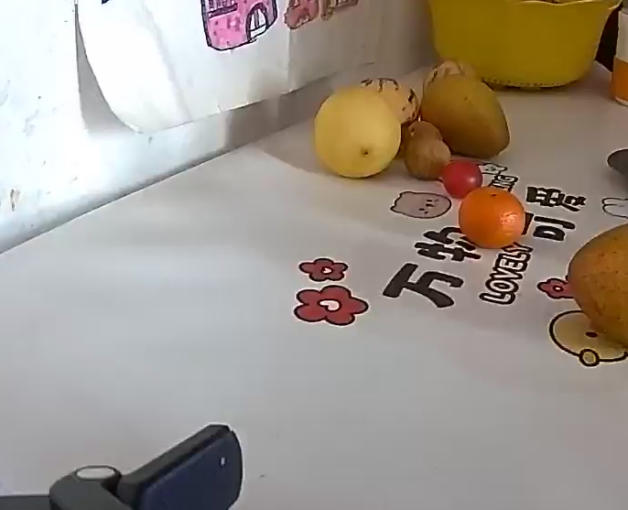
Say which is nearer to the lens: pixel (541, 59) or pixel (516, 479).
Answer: pixel (516, 479)
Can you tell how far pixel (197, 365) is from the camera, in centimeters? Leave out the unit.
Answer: 24.0
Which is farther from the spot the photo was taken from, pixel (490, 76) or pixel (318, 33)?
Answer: pixel (490, 76)
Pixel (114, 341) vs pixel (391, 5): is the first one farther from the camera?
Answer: no
